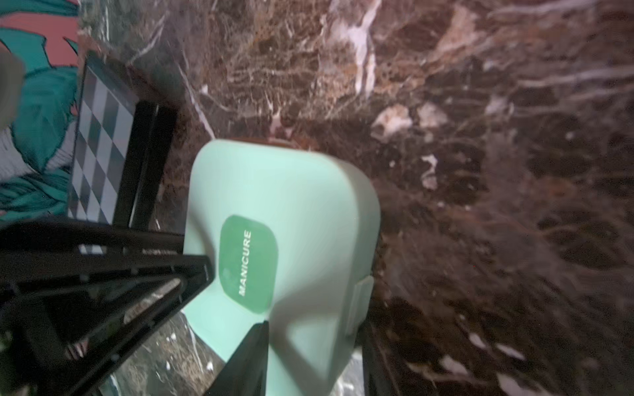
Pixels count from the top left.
[request] For alignment with the mint-green case at pixel 285,207, is a rightward move of the end effector required? (Y/N)
[reply] N
[request] After a 20 cm push forward along its pointing axis, is the end effector still shy of the black-and-white checkered board at pixel 104,128? (Y/N)
[reply] N
[request] For the fingers to point straight at the black-and-white checkered board at pixel 104,128, how much horizontal and vertical travel is needed (cm)? Positive means right and down.
[reply] -19.3, -5.5
[request] Find how much the mint-green case at pixel 285,207 is above or below the end effector axis, per the wrist camera. Report lengths in cm. Count down as positive.
[reply] -4.5
